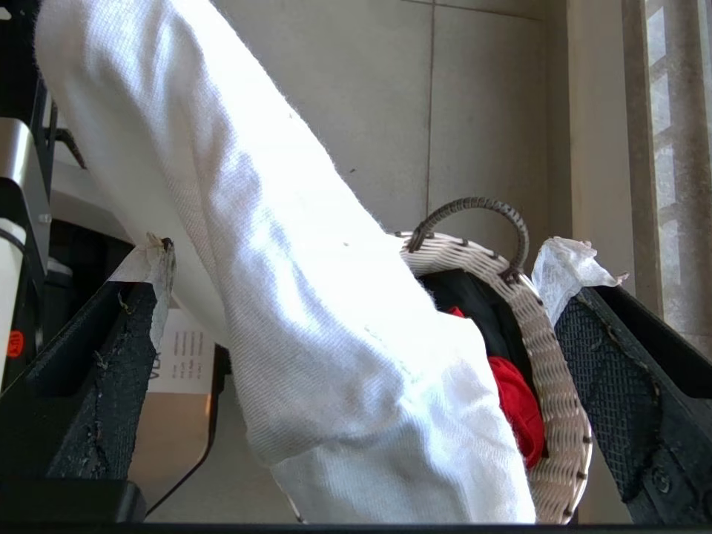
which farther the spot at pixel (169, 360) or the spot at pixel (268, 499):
the spot at pixel (268, 499)
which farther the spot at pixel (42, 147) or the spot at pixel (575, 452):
the spot at pixel (575, 452)
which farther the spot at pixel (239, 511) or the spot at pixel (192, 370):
the spot at pixel (239, 511)
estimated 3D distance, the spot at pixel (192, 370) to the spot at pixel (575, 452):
17.7 inches
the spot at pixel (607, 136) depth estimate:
32.5 inches
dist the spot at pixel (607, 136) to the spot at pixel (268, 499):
32.5 inches
